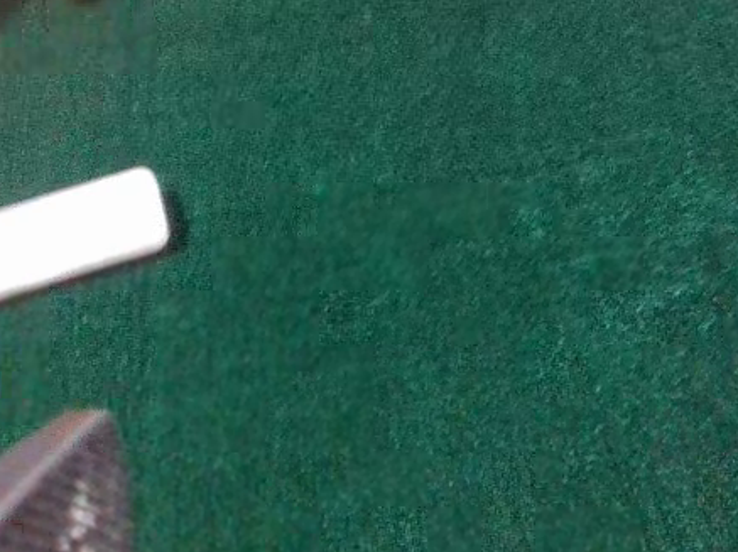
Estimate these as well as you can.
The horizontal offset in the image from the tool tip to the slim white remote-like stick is 19 cm to the left.
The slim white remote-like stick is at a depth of 44 cm.
